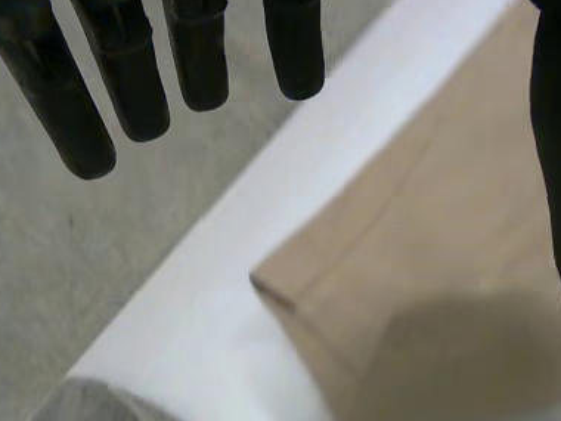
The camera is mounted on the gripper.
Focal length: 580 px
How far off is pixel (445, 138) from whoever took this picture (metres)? 0.377 m
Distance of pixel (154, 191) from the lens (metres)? 0.638 m
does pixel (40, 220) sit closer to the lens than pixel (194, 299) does no
